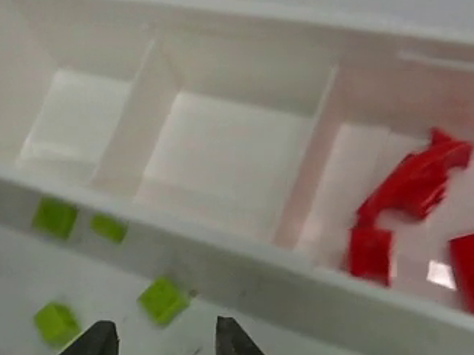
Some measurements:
Query: After mirroring the image top-to-bottom, is the lime green brick at (58, 326) on the right or left side?
A. right
B. left
Result: B
Query: If this photo were flipped vertically, which side would the lime green brick at (58, 326) be on, right or left?
A. right
B. left
Result: B
